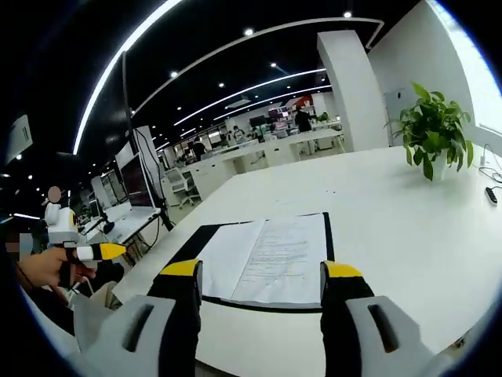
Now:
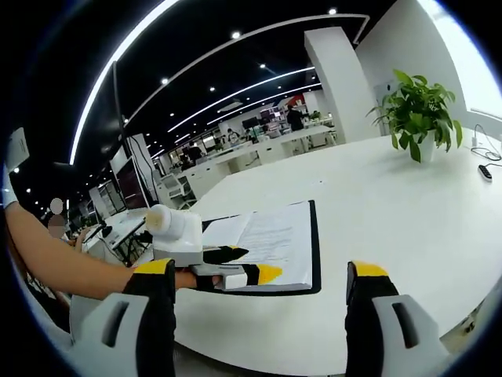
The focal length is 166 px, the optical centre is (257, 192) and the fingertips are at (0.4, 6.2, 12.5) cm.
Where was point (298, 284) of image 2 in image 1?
[316, 303]
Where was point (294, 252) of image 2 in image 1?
[311, 269]
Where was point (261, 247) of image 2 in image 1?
[277, 261]
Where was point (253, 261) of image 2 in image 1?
[269, 275]
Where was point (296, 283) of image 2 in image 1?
[314, 302]
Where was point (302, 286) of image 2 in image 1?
[318, 304]
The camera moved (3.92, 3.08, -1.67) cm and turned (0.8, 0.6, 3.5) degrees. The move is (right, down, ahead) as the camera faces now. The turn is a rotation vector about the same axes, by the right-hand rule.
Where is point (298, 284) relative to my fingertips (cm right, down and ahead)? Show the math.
Match in image 1: (316, 303)
Lens distortion: too large to triangulate
Depth ≈ 23.6 cm
Right of the camera ≈ 6.7 cm
Down from the camera ≈ 15.0 cm
Offset = (right, down, depth) - fingertips = (6.7, 15.0, 23.6) - (0.4, 6.2, 12.5) = (6.3, 8.8, 11.1) cm
Between the fingers? no
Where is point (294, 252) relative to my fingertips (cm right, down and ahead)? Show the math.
Match in image 1: (311, 269)
Lens distortion: too large to triangulate
Depth ≈ 30.8 cm
Right of the camera ≈ 7.2 cm
Down from the camera ≈ 11.8 cm
Offset = (right, down, depth) - fingertips = (7.2, 11.8, 30.8) - (0.4, 6.2, 12.5) = (6.8, 5.6, 18.3) cm
Between the fingers? no
